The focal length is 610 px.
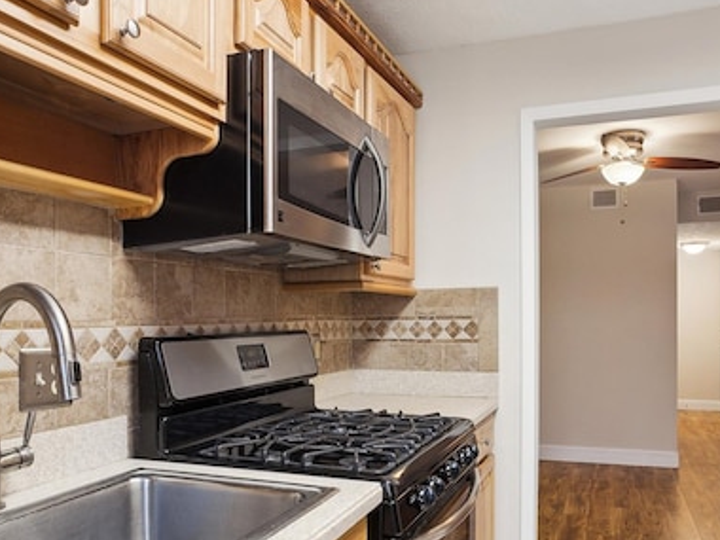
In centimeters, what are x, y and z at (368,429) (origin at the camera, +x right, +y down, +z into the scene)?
(3, 46, 171)

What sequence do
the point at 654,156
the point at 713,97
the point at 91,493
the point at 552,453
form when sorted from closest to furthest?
the point at 91,493, the point at 713,97, the point at 654,156, the point at 552,453

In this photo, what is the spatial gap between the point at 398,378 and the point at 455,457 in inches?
38.4

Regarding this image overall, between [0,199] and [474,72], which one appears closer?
[0,199]

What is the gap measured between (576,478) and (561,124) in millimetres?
3063

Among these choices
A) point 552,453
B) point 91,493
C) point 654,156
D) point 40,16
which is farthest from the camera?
point 552,453

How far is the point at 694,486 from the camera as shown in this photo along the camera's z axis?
4167mm

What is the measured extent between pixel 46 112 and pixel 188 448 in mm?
805

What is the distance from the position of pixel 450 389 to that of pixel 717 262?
696 centimetres

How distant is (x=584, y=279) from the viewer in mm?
5161

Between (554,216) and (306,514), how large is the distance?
4748 mm

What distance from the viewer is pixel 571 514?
3.58m

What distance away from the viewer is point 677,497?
3901mm

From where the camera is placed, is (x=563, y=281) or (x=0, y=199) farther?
(x=563, y=281)

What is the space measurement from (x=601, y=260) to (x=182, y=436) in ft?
14.6

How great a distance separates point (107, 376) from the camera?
144cm

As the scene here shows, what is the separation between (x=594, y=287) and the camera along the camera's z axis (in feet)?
16.8

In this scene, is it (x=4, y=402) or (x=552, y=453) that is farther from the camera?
(x=552, y=453)

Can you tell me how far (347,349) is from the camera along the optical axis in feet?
8.72

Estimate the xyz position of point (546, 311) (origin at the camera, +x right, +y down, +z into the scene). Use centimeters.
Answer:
(167, 38, 527)

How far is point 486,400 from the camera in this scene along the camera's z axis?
2327 millimetres

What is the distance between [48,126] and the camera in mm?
1324

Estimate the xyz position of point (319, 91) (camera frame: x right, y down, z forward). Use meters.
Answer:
(-0.10, -0.45, 1.60)
